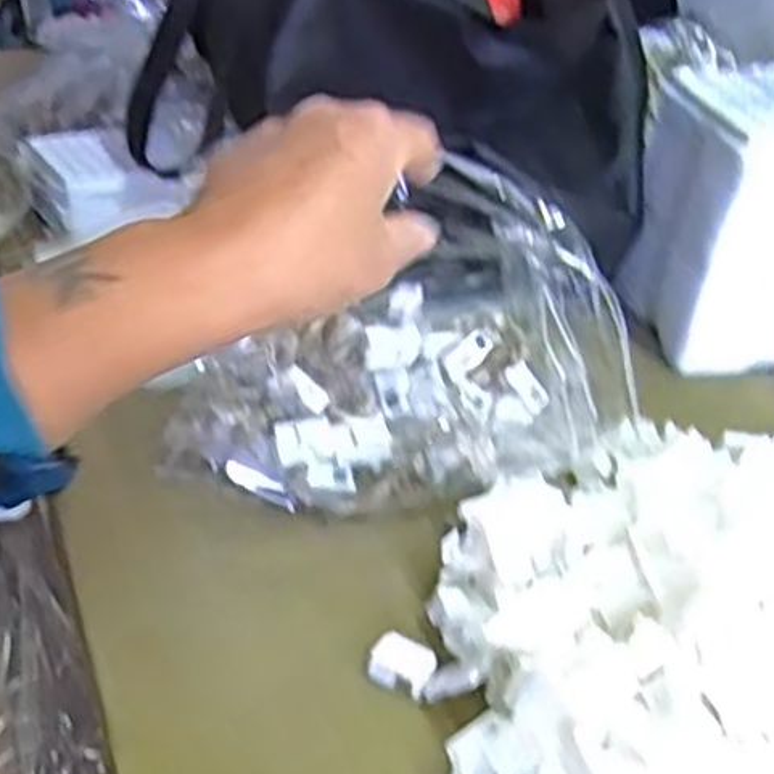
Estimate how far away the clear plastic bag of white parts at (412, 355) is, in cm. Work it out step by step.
Edge pixels: (174, 467), (521, 178)
Actual size ≈ 22.7 cm
Size in the image = √((521 - 174)² + (467 - 178)²) = 452 px
Focal length ≈ 1090 px
Depth = focal length · actual size / size in the image = 1090 · 22.7 / 452 = 54.7 cm
